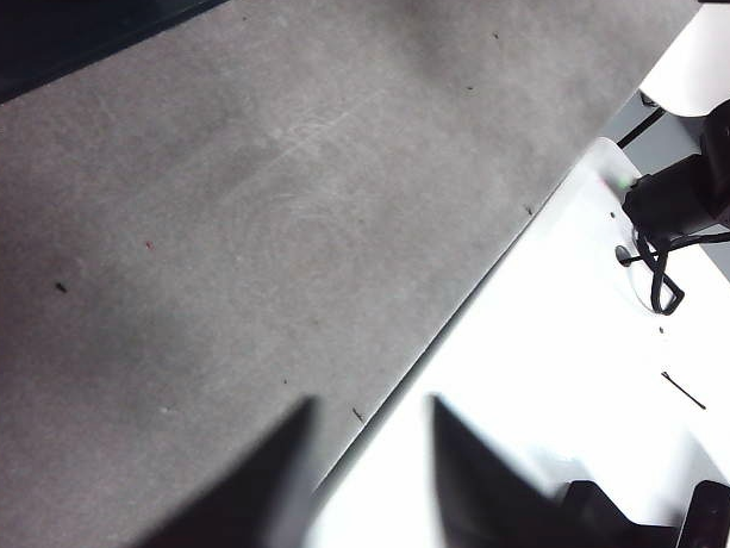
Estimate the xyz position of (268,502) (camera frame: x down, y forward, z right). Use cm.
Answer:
(3.3, 7.7, -1.4)

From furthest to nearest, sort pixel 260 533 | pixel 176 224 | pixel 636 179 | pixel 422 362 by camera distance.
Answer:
pixel 636 179
pixel 422 362
pixel 176 224
pixel 260 533

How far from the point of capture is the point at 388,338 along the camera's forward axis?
317mm

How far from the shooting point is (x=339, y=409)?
11.39 inches

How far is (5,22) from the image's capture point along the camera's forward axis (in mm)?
264

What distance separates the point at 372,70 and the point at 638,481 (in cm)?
34.8

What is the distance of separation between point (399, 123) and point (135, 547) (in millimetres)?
290

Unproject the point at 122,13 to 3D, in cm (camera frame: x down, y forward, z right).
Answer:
(-14.0, 29.6, -13.0)

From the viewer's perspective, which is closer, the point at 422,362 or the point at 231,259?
the point at 231,259

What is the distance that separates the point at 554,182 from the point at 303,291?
25.0 cm

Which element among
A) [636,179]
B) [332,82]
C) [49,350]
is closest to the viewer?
[49,350]

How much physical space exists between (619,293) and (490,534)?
416 millimetres

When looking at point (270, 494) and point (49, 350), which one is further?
point (49, 350)

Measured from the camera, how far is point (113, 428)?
23.5cm

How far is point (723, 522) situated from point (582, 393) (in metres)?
0.111

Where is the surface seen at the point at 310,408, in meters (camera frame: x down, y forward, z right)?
(0.070, 0.281, -0.028)

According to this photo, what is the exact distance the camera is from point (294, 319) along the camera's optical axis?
11.49 inches

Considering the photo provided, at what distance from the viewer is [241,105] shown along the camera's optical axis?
31.6 cm

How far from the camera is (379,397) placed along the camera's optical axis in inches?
11.92

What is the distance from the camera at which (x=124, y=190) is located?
26.8 cm

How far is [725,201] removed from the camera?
0.390 meters

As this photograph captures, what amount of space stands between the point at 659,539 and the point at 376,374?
202 mm
